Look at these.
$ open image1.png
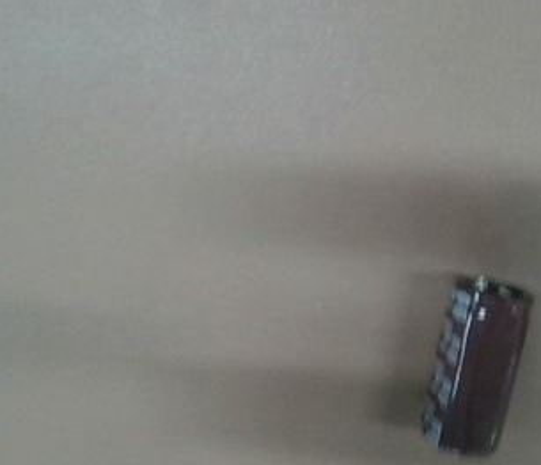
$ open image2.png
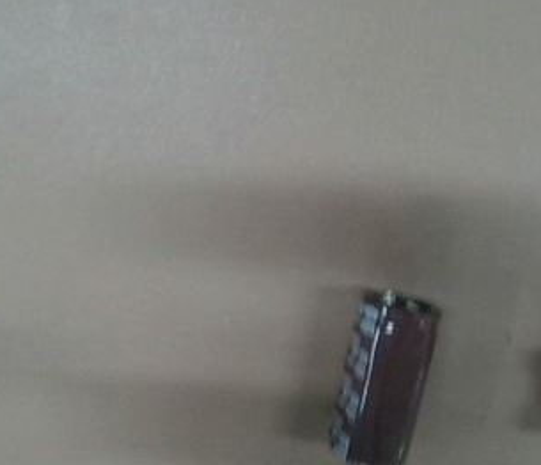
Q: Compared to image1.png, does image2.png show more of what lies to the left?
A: No.
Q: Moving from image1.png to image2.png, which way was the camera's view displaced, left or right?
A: Right.
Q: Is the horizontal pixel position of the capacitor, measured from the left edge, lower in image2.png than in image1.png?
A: Yes.
